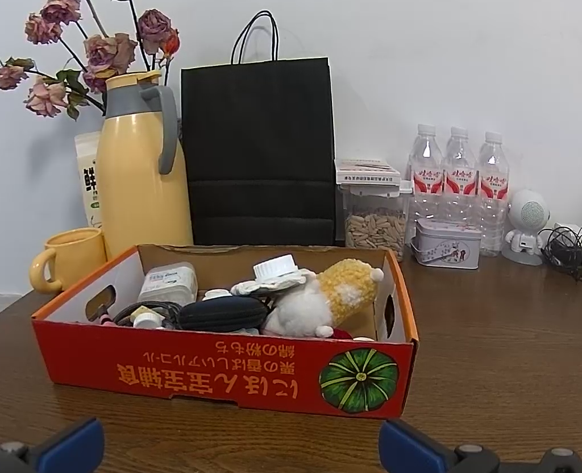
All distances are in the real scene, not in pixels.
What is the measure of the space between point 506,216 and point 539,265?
10.8cm

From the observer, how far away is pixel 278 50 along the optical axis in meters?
0.738

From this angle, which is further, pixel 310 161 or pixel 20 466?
pixel 310 161

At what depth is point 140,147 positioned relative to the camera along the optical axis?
22.18 inches

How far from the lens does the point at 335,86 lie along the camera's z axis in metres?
0.743

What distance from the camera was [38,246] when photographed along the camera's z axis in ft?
3.011

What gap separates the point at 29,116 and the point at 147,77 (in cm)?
50.1

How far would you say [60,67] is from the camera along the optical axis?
79.7 cm

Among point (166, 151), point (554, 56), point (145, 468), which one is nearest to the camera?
point (145, 468)

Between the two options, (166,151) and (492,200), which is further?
(492,200)

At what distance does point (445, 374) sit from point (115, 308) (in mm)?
373

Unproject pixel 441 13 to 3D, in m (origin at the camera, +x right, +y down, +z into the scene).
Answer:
(0.283, -0.424, 0.674)

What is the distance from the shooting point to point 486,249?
71.7 centimetres

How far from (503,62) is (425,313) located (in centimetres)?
52.6

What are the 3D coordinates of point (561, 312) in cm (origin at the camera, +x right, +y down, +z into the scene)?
(38.3, 8.4, 50.0)

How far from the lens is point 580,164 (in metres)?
0.698

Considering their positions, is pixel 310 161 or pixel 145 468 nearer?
pixel 145 468

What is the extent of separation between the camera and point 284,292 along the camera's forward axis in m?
0.360

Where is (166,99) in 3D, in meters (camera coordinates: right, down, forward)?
(-0.159, -0.190, 0.533)

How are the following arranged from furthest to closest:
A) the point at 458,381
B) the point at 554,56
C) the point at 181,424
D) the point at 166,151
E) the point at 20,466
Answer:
the point at 554,56 > the point at 166,151 > the point at 458,381 > the point at 181,424 > the point at 20,466

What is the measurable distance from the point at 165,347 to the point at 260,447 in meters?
0.106

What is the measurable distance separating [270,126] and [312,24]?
0.235 metres

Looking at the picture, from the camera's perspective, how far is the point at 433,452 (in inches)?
3.71
